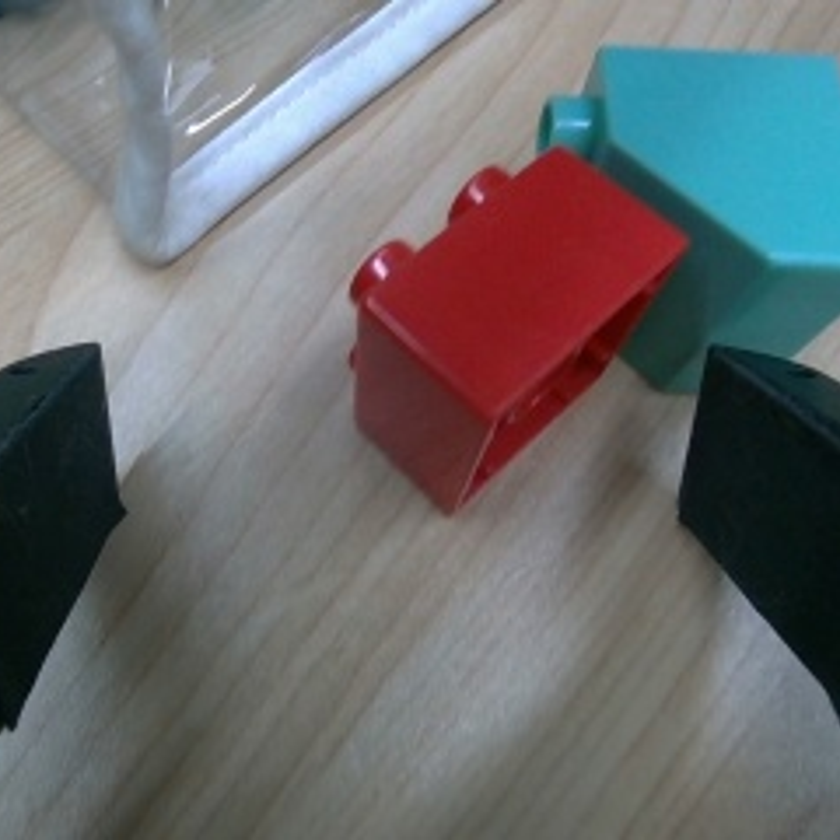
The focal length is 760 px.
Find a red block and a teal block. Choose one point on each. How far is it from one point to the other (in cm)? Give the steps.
Red block: pixel (498, 309), depth ≈ 7.9 cm
Teal block: pixel (715, 131), depth ≈ 8.8 cm
Offset in the image plane ≈ 3.5 cm
Depth offset = 8.8 - 7.9 = 0.9 cm
Distance = √(offset in the image plane² + depth offset²) = √(3.5² + 0.9²) = 3.6 cm
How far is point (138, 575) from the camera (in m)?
0.10
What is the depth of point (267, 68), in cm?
13.2
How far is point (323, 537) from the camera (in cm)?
10.0
